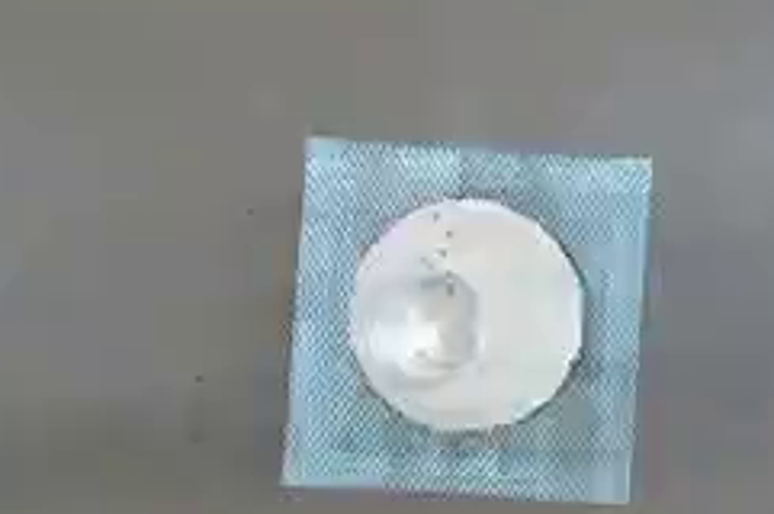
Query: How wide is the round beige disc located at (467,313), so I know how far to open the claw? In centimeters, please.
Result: about 8cm
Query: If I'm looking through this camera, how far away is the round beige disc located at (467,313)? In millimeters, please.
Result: about 439mm
